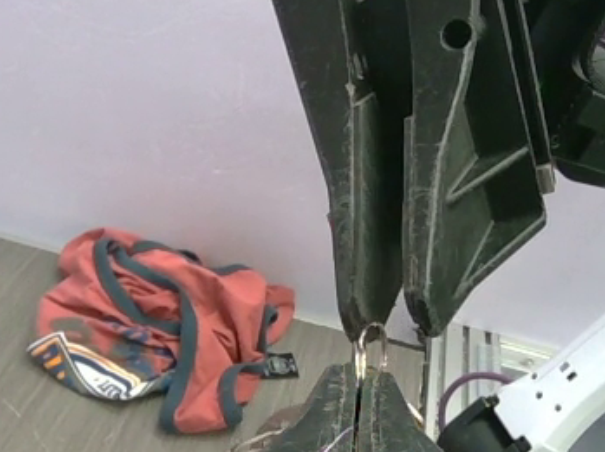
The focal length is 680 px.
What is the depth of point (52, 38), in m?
0.723
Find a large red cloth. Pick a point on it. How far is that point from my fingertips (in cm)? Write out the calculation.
Where the fingertips would meet: at (352, 383), depth ≈ 14.9 cm
Large red cloth: at (137, 321), depth ≈ 70.0 cm
Ahead = object depth − fingertip depth = 70.0 − 14.9 = 55.1 cm
Right of the fingertips ≈ -23.0 cm
Down from the fingertips ≈ -0.1 cm
Straight-line distance = √(ahead² + right² + down²) = √(55.1² + (-23.0)² + (-0.1)²) = 59.7 cm
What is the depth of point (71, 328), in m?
0.672
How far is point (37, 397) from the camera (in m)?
0.647
